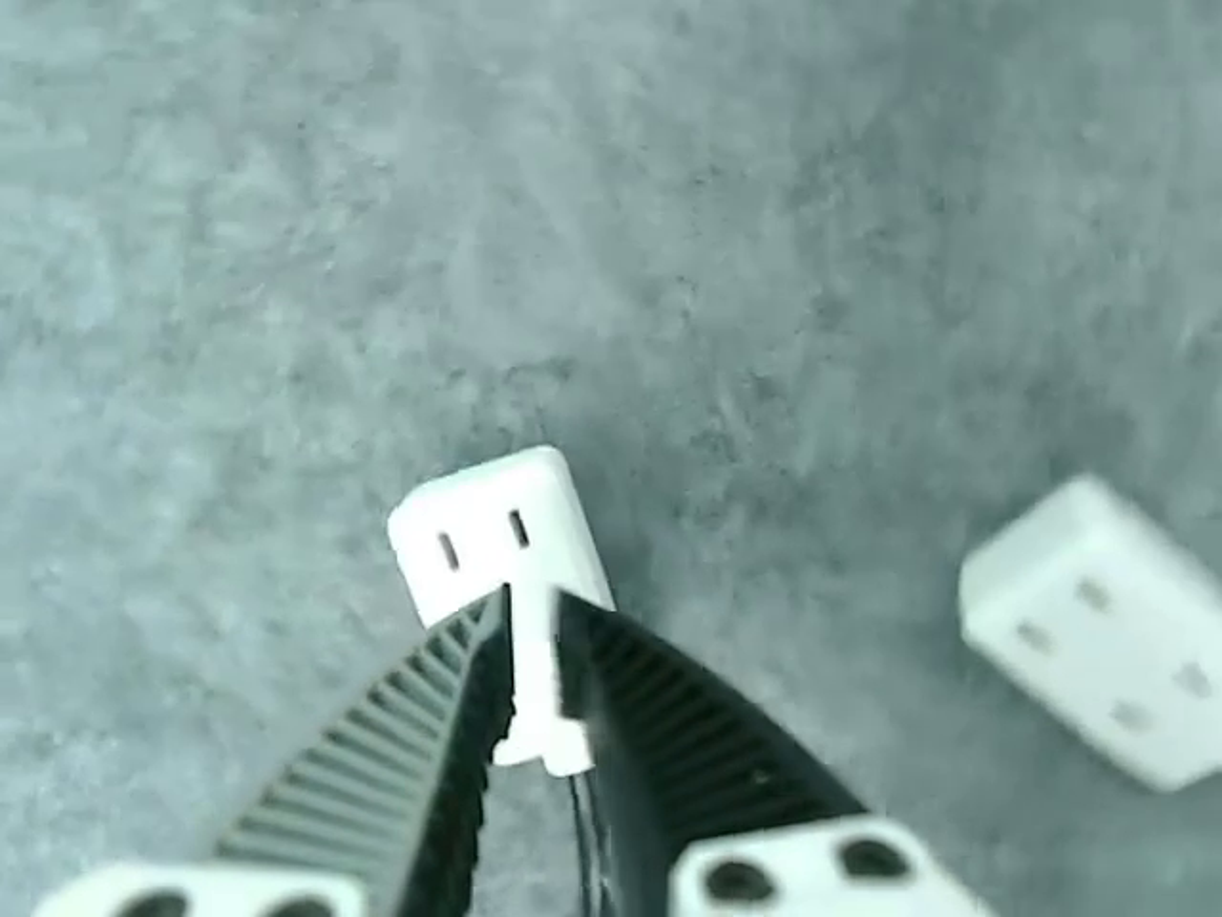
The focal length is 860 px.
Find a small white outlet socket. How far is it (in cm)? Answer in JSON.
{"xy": [501, 545], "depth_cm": 14.7}
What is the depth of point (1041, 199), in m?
0.16
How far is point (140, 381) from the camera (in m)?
0.16
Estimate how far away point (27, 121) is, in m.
0.16
